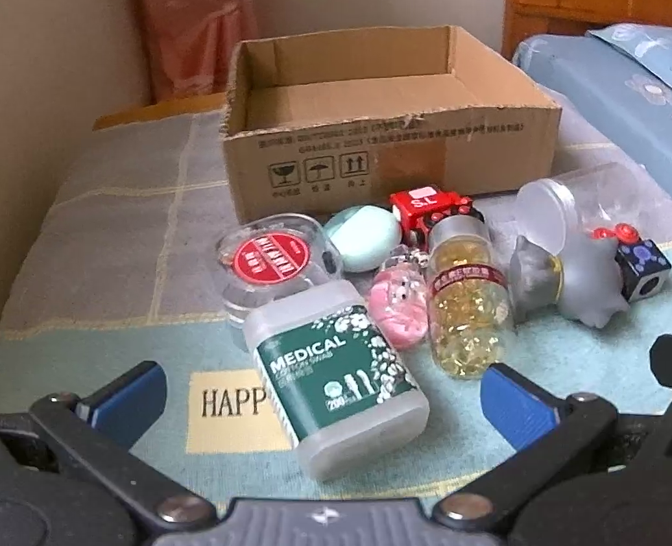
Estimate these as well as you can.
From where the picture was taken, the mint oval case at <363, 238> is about 31.3 centimetres away.
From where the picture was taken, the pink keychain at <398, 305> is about 26.6 centimetres away.
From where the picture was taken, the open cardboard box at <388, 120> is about 31.1 centimetres away.
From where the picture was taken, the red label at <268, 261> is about 27.2 centimetres away.
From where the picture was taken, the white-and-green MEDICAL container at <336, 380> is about 21.0 centimetres away.
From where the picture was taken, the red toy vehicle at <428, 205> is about 32.4 centimetres away.
